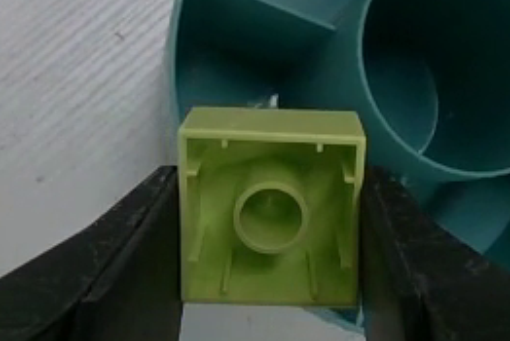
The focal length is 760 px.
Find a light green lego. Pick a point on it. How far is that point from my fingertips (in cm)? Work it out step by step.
Where the fingertips would meet: at (269, 181), depth ≈ 14.9 cm
Light green lego: at (269, 180), depth ≈ 13.4 cm
Ahead = object depth − fingertip depth = 13.4 − 14.9 = -1.5 cm
Right of the fingertips ≈ 0.1 cm
Down from the fingertips ≈ -0.2 cm
Straight-line distance = √(ahead² + right² + down²) = √((-1.5)² + 0.1² + (-0.2)²) = 1.5 cm
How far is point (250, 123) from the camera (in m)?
0.134
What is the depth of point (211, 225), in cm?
13.7
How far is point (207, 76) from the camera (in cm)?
26.1
